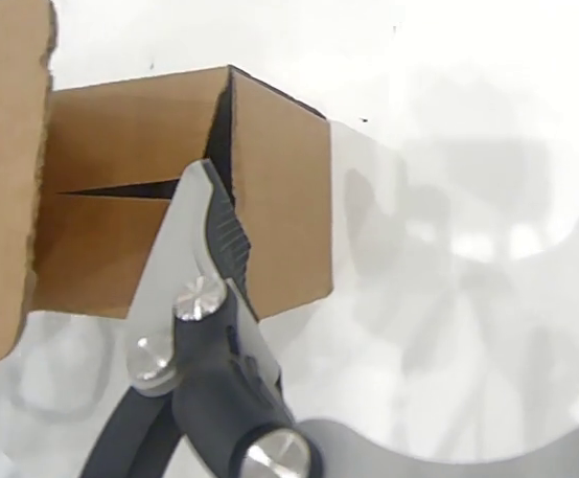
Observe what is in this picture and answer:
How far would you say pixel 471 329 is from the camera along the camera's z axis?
209mm

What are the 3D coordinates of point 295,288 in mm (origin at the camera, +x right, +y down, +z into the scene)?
(4, 18, 204)

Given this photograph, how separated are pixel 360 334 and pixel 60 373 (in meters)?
0.152

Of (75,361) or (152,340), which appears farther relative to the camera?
(75,361)

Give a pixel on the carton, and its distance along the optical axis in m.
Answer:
[282,197], 0.188 m

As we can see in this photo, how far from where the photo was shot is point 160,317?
0.095m

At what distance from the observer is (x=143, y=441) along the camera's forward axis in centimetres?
9.0

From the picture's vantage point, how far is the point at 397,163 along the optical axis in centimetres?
22.3

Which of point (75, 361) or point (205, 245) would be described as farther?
point (75, 361)

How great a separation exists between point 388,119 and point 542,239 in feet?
0.288

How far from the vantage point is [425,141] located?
0.217 m

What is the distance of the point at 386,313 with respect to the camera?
224 mm

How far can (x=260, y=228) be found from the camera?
0.570 feet

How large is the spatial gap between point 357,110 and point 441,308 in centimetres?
9.7

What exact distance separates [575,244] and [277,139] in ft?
0.420

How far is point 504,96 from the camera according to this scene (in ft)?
0.663

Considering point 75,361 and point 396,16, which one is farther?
point 75,361

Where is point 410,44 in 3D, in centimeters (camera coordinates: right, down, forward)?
(5.5, -9.0, 22.1)
